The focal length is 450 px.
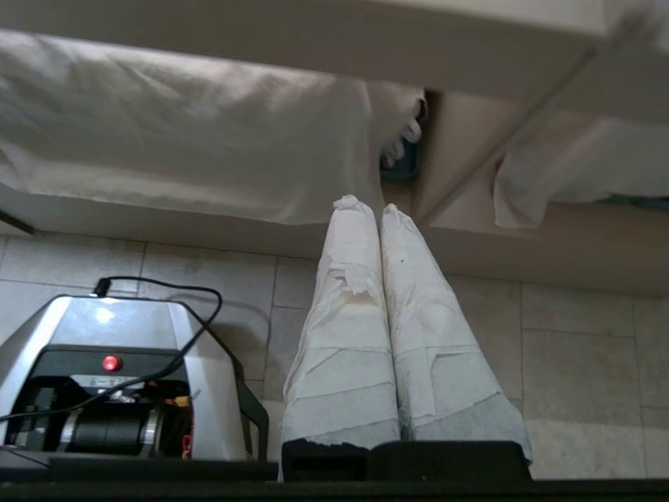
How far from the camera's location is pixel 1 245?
109.5 centimetres

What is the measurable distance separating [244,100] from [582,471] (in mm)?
1194

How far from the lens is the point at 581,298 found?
121.5 centimetres

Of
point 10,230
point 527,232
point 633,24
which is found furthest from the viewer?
point 10,230

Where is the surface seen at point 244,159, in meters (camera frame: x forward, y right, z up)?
(0.711, -0.140, 0.144)

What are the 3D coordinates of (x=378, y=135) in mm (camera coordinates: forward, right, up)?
(672, 66, 172)

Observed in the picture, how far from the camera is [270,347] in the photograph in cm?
112.3

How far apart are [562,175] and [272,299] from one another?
0.712 m

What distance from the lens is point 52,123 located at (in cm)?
68.8

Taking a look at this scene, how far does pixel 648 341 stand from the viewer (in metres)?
1.213

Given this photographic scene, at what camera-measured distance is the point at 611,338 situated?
120.6 centimetres

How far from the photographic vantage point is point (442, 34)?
0.316 metres

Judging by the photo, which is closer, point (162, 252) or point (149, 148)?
point (149, 148)

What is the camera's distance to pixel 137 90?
631 mm

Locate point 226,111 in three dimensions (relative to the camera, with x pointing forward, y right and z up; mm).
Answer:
(641, -152, 197)

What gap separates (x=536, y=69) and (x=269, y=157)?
43.6 centimetres

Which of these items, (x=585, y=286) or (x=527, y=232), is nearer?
(x=527, y=232)

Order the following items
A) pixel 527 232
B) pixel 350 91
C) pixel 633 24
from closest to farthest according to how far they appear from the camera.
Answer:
1. pixel 633 24
2. pixel 350 91
3. pixel 527 232

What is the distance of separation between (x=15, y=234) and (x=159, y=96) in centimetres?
68.5

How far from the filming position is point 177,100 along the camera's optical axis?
24.98 inches

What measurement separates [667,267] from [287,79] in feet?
2.757

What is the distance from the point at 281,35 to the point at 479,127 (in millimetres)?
262

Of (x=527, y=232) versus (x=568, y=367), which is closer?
(x=527, y=232)
